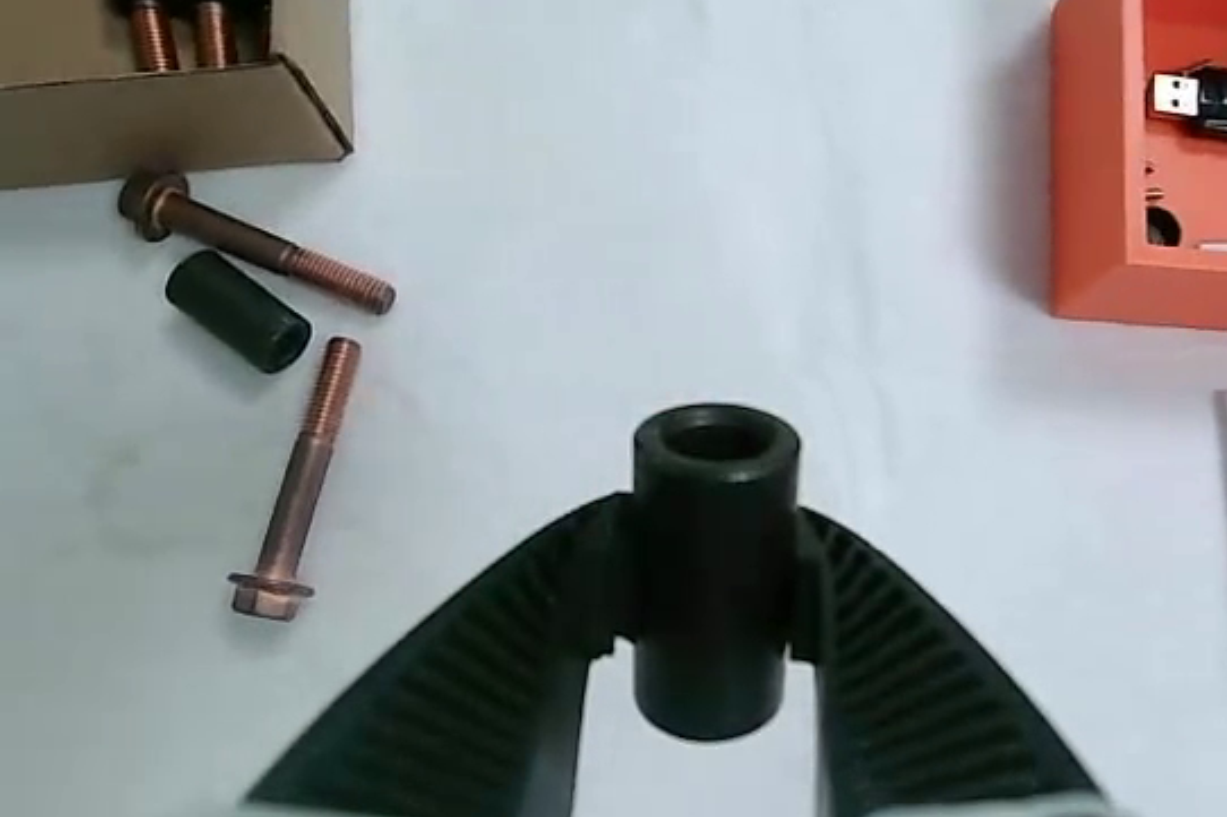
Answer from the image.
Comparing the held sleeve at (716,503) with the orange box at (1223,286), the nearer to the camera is the held sleeve.
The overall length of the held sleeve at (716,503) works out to 0.046 m.
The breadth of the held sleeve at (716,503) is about 0.020 m.
